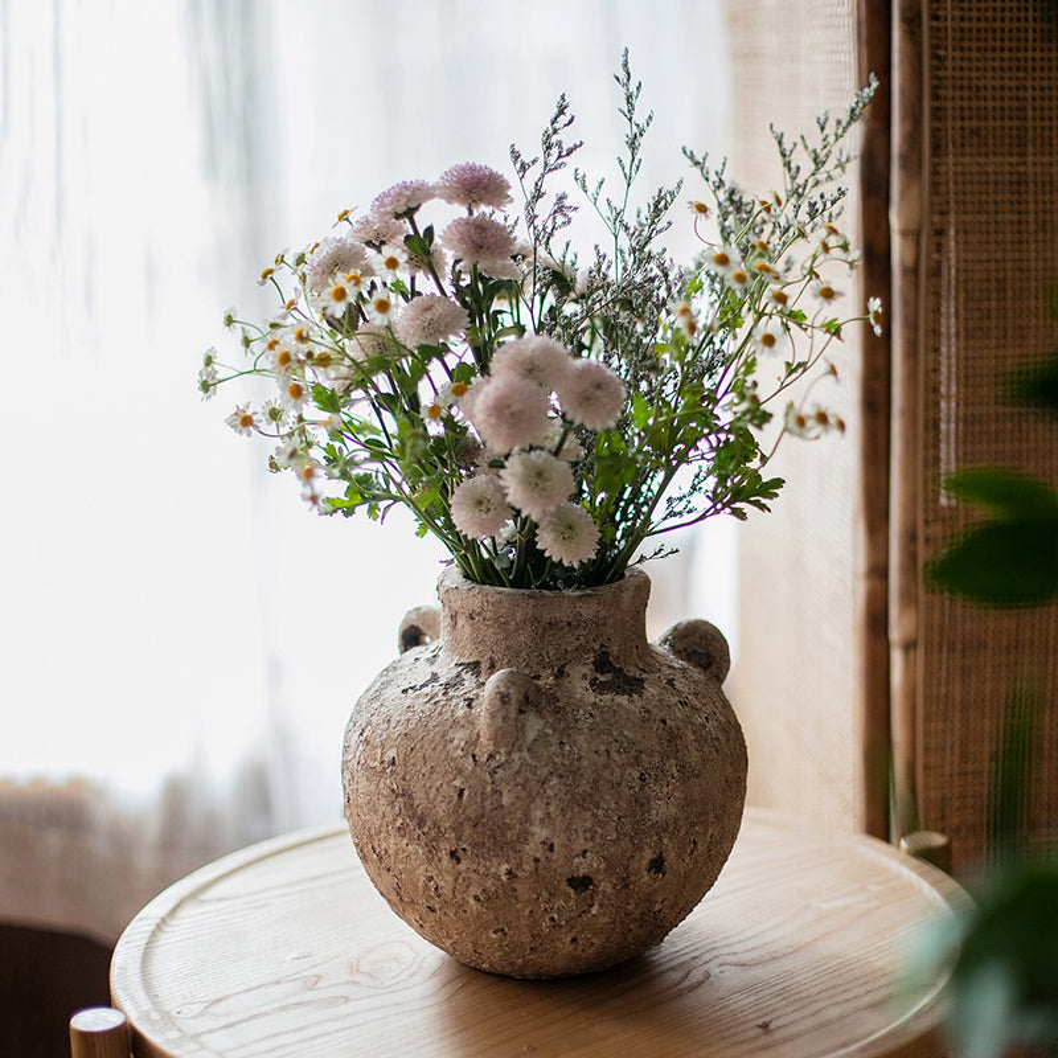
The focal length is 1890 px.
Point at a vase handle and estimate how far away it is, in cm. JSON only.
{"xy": [508, 710], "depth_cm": 100.2}
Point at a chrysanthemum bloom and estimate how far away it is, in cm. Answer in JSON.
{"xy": [508, 413], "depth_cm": 93.8}
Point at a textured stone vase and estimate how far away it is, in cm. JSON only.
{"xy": [545, 776], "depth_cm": 99.9}
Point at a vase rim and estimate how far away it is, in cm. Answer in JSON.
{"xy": [470, 585], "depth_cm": 106.6}
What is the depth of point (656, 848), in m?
1.01
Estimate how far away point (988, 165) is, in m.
1.39
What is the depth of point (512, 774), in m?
1.00
